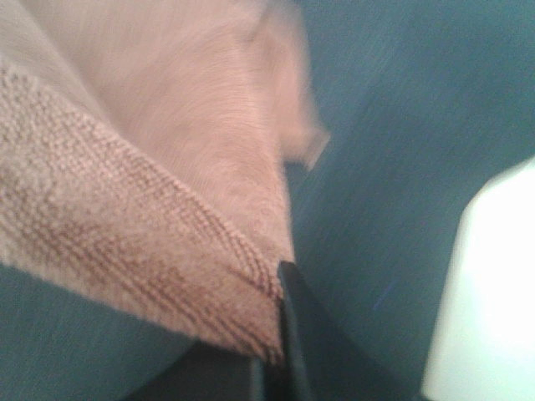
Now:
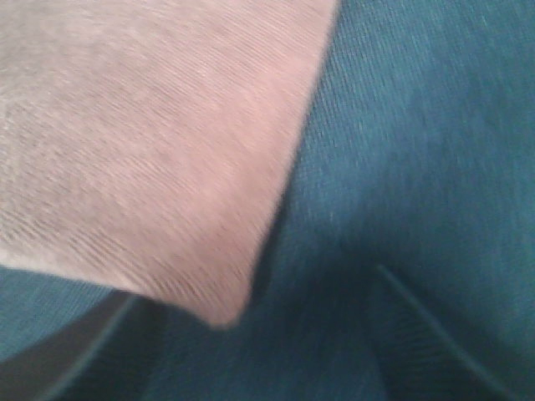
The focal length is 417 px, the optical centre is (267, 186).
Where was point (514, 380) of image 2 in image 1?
on the gripper
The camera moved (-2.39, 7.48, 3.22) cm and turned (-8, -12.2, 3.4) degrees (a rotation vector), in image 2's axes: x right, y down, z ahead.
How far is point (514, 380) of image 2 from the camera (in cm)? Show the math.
Same point in image 1: it moves with the camera, so can't triangulate
Estimated depth ≈ 7.0 cm
